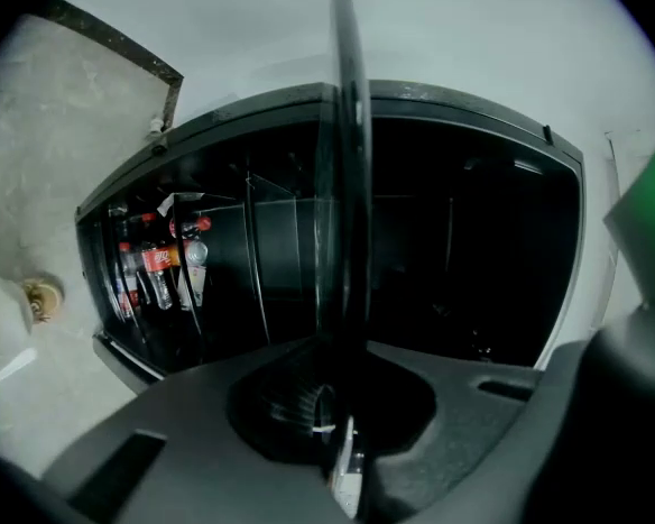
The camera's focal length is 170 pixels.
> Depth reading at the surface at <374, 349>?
0.076 metres
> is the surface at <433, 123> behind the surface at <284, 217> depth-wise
No
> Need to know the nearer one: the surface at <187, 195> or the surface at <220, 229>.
The surface at <187, 195>
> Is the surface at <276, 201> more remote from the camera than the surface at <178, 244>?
Yes
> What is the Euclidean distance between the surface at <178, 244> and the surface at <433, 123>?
0.380 metres
